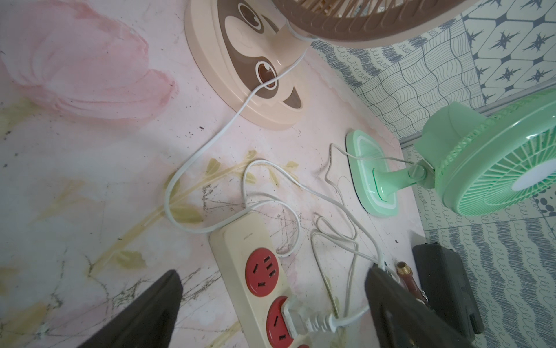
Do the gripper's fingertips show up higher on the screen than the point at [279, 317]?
yes
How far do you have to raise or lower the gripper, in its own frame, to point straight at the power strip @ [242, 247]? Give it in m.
down by 0.046 m
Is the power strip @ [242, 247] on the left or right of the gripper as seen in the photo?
left
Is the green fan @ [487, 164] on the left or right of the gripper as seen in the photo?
right
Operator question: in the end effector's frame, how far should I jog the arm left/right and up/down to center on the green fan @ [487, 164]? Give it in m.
right by 0.288 m, down by 0.025 m
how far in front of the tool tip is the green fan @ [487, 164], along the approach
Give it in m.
roughly 0.174 m
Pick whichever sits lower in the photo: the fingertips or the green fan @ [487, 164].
the fingertips
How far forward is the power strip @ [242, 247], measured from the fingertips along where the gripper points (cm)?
roughly 6.2 cm
